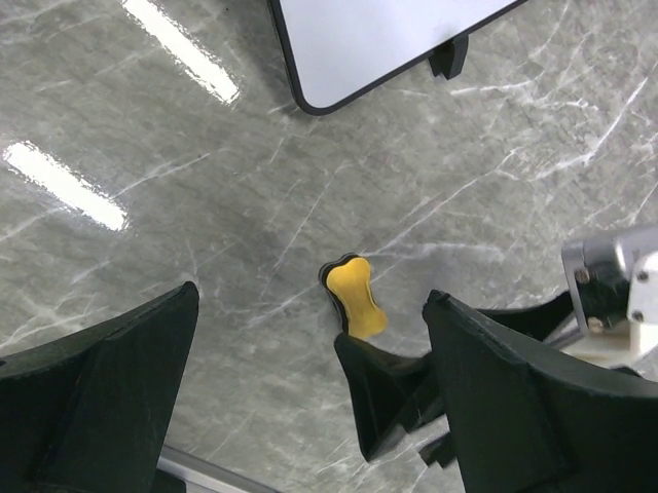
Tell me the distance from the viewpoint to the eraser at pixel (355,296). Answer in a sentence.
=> The camera's distance to the eraser at pixel (355,296) comes out to 32.4cm.
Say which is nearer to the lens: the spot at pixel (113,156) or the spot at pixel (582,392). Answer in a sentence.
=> In the depth comparison of the spot at pixel (113,156) and the spot at pixel (582,392), the closer one is the spot at pixel (582,392).
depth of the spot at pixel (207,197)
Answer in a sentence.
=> The depth at the spot at pixel (207,197) is 28.0cm.
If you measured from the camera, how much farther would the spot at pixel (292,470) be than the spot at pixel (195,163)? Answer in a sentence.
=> The depth gap between the spot at pixel (195,163) and the farther spot at pixel (292,470) is 10.8cm.
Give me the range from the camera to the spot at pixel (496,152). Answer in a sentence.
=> The spot at pixel (496,152) lies at roughly 35.4cm from the camera.
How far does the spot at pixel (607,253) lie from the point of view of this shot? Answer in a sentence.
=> The distance from the camera to the spot at pixel (607,253) is 14.8cm.
